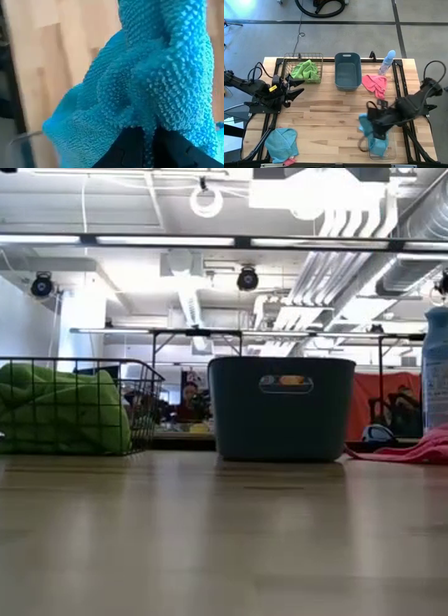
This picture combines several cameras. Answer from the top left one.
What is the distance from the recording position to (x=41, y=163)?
38.1 cm

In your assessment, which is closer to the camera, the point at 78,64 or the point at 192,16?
the point at 192,16

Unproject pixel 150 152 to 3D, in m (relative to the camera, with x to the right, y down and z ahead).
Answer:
(0.017, 0.030, 0.091)

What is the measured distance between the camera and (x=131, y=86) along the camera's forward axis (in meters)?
0.094

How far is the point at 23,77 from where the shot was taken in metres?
0.393

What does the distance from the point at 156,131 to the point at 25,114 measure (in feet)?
1.143

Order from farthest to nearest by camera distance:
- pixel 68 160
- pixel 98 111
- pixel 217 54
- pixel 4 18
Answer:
1. pixel 4 18
2. pixel 217 54
3. pixel 68 160
4. pixel 98 111

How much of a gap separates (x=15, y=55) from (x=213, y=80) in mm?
352

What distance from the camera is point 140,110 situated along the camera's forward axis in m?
0.093

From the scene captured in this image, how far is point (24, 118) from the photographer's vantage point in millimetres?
389

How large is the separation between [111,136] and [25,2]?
1.230ft

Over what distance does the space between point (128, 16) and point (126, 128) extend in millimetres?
52

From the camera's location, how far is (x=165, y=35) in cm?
9.3

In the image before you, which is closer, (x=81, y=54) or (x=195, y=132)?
(x=195, y=132)

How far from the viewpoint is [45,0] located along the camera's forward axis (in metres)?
0.395

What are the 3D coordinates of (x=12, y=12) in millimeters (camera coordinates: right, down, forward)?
(-177, -127, 401)

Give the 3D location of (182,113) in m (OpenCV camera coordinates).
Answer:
(0.030, 0.013, 0.087)

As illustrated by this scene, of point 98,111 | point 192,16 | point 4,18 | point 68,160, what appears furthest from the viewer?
point 4,18

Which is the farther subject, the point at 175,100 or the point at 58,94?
the point at 58,94

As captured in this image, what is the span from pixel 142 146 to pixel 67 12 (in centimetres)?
35.8

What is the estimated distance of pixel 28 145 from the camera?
386 mm

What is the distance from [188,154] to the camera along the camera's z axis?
66mm
